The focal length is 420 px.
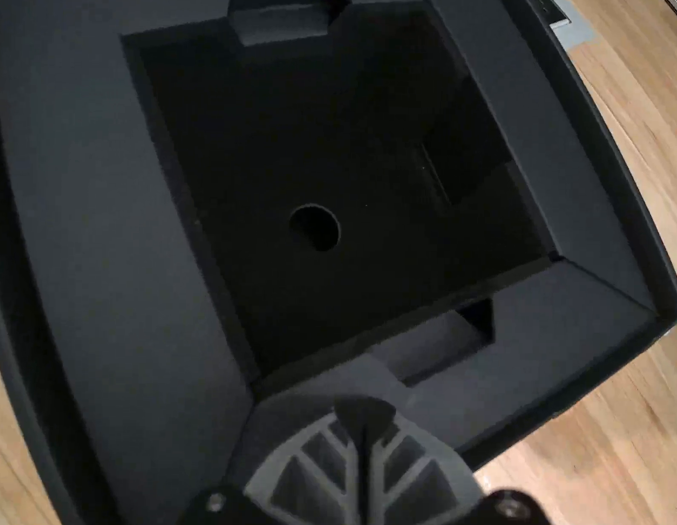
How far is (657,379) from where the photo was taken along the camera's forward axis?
1.089 ft

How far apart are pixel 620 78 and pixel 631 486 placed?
0.45m

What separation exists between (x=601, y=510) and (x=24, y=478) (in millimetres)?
402

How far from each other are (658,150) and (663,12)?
0.34 meters

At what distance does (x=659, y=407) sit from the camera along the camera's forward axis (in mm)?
324

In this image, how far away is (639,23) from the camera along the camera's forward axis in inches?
20.22

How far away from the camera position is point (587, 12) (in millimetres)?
472

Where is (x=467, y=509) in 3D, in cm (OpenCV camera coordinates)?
(2.4, 4.5, 6.9)

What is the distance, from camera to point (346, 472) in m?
0.09

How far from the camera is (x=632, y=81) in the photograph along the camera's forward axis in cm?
45.6

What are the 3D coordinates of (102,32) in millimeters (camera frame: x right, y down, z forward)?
(-78, -77, 131)

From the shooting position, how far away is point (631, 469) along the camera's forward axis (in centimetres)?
29.7

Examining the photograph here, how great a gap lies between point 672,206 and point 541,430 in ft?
1.03

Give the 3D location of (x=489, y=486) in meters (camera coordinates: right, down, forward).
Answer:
(0.105, 0.154, 0.262)

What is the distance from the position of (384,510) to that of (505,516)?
0.02 m

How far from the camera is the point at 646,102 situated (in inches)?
17.80

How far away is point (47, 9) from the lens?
0.416ft
